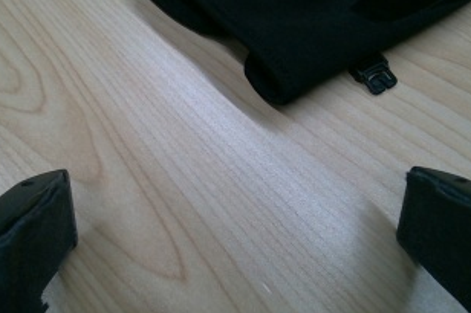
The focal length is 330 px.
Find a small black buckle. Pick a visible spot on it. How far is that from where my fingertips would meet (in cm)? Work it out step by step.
Where the fingertips would meet: pixel (232, 174), depth ~ 11.2 cm
Small black buckle: pixel (372, 74), depth ~ 12.0 cm
Ahead = object depth - fingertip depth = 12.0 - 11.2 = 0.8 cm
Right of the fingertips ~ 5.2 cm
Down from the fingertips ~ -3.6 cm
Total distance = sqrt(ahead**2 + right**2 + down**2) = sqrt(0.8**2 + 5.2**2 + (-3.6)**2) = 6.4 cm
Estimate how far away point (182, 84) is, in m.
0.121
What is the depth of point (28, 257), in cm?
6.3
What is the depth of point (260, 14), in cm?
11.8
